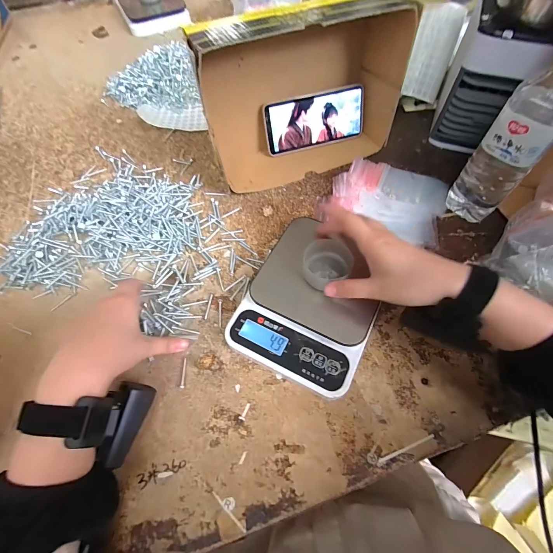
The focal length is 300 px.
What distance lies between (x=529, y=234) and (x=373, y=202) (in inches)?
7.75

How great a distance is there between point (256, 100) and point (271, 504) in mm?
501

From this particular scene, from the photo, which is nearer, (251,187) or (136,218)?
(136,218)

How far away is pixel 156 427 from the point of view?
0.993ft

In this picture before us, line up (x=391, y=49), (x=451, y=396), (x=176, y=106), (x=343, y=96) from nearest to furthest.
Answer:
(x=451, y=396)
(x=391, y=49)
(x=343, y=96)
(x=176, y=106)

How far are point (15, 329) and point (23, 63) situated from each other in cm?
66.8

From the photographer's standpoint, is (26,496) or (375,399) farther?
(375,399)

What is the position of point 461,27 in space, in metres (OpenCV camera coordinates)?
(0.311, -0.417, 0.495)

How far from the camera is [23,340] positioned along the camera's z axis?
1.156 ft

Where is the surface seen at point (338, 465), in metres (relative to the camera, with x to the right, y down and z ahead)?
(0.059, 0.181, 0.283)

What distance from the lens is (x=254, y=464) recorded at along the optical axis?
0.937ft

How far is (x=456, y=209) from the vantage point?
1.442ft

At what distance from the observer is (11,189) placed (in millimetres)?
475

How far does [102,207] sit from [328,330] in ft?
1.14

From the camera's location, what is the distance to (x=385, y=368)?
327 mm

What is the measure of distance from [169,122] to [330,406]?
21.36 inches

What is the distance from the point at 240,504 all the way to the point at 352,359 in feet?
0.56

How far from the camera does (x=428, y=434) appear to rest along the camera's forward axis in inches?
11.54

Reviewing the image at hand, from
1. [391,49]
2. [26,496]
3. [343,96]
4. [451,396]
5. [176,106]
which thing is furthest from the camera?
[176,106]

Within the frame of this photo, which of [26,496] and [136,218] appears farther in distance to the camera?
[136,218]

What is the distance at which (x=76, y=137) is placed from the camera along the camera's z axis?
0.54 meters

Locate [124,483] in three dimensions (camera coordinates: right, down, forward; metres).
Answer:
(-0.144, 0.197, 0.281)

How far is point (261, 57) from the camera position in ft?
1.31
